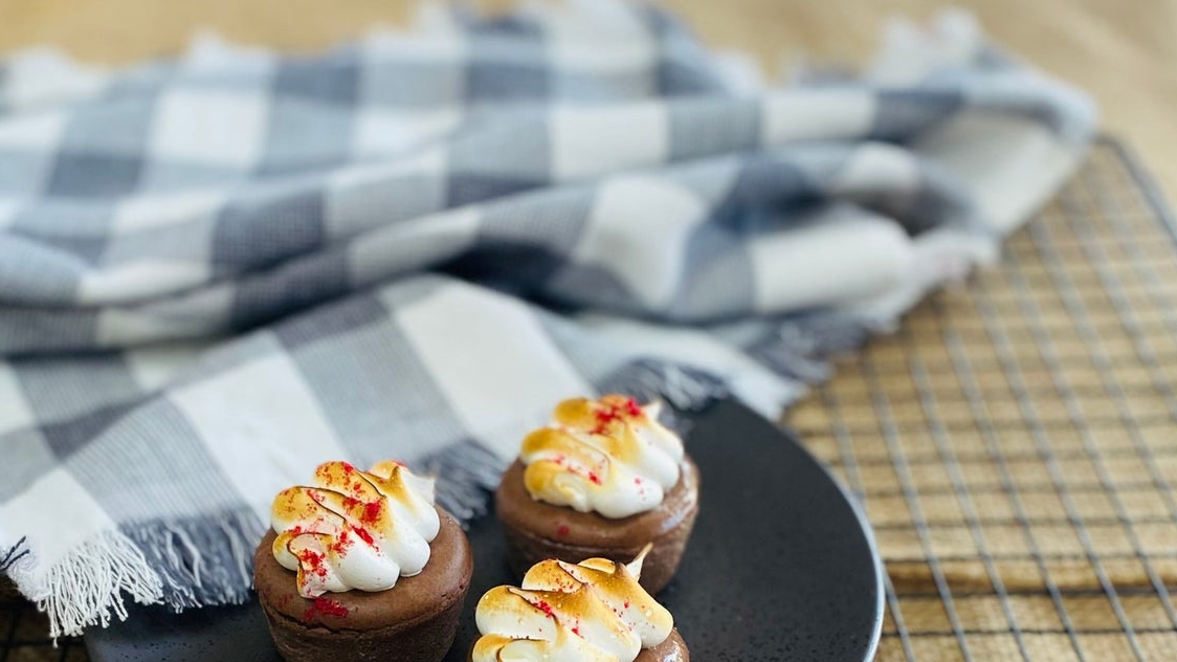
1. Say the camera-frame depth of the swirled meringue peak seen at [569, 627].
Somewhere near 567 millimeters.
